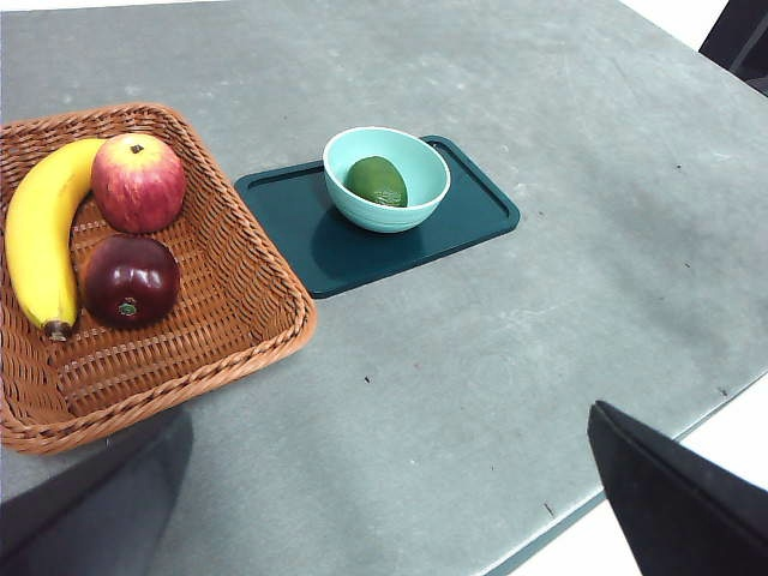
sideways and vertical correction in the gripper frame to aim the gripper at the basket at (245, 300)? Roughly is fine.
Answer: Left 5 inches, down 3 inches
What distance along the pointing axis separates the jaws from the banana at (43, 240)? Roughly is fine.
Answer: 11 inches
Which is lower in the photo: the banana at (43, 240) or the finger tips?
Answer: The finger tips
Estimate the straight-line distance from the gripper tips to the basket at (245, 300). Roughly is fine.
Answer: 13 inches
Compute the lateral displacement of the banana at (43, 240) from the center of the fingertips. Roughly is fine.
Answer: Left 10 inches
